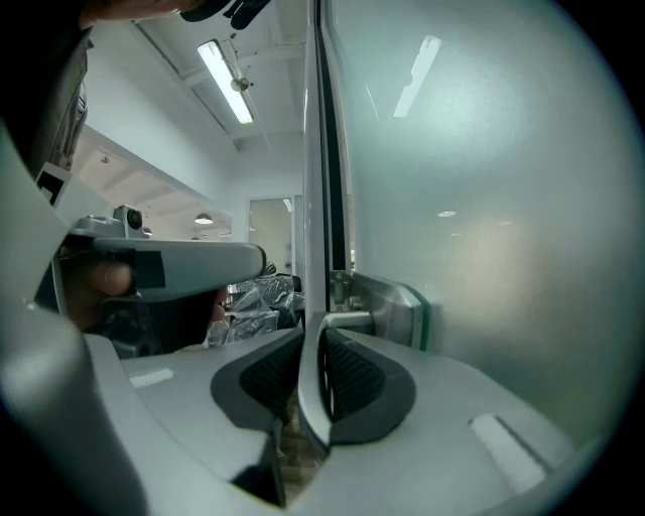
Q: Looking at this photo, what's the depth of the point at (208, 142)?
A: 1.94 m.
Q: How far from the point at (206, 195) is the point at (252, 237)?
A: 1.19 m.
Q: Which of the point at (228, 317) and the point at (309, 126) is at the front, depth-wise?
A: The point at (309, 126).
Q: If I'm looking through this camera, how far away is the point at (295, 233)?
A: 2.93 m.
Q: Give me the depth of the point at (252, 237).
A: 2.94 m.
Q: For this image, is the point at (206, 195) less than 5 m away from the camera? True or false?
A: True.
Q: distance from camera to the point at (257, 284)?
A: 1.53 m.
